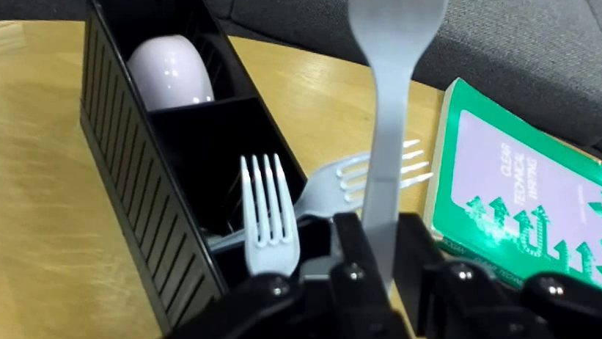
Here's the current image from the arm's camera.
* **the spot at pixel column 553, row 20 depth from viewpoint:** 102.7 cm
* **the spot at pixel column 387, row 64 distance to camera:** 15.4 cm
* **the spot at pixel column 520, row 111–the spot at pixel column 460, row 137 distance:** 55.8 cm
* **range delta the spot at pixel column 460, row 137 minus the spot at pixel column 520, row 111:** -49.3 cm
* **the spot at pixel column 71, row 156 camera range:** 34.3 cm
